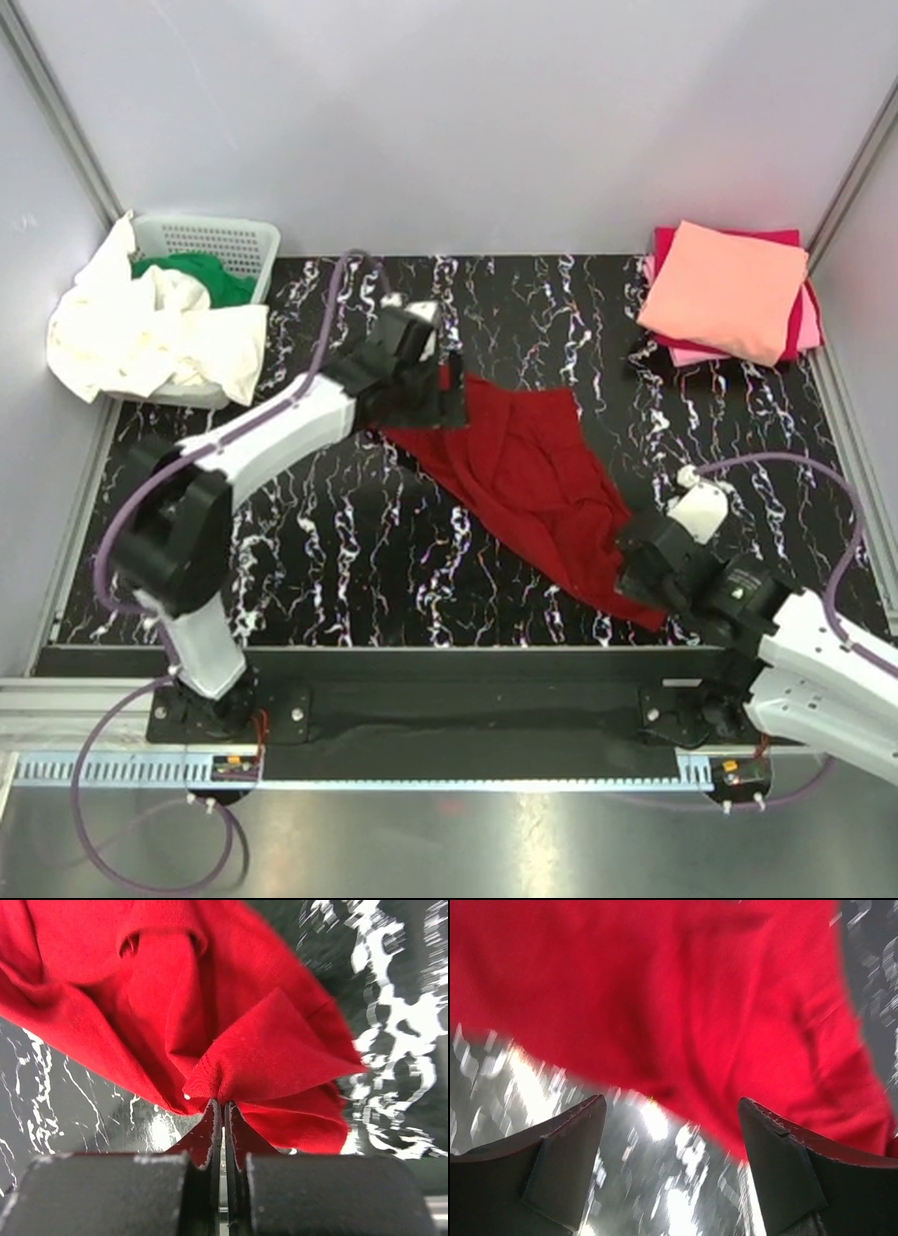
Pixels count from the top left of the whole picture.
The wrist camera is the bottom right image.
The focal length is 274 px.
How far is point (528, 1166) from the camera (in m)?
0.07
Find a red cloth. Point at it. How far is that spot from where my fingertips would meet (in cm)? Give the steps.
Where the fingertips would meet: at (671, 1106), depth: about 14.9 cm
Red cloth: at (681, 1006), depth: about 23.3 cm
Ahead = object depth - fingertip depth = 23.3 - 14.9 = 8.4 cm
Right of the fingertips: about 0.7 cm
Down from the fingertips: about -7.4 cm
Straight-line distance = sqrt(ahead^2 + right^2 + down^2) = sqrt(8.4^2 + 0.7^2 + (-7.4)^2) = 11.2 cm
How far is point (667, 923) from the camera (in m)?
0.22
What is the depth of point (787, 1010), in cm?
25.5
